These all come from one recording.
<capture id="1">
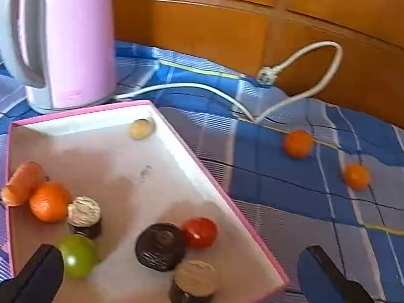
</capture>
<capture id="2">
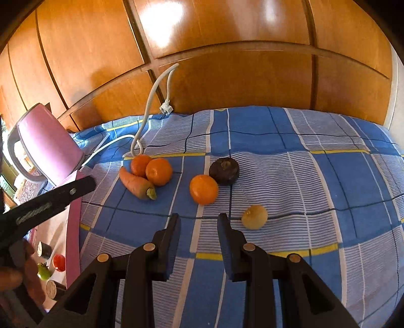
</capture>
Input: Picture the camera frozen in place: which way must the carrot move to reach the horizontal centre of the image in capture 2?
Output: right
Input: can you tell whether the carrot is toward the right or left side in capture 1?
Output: left
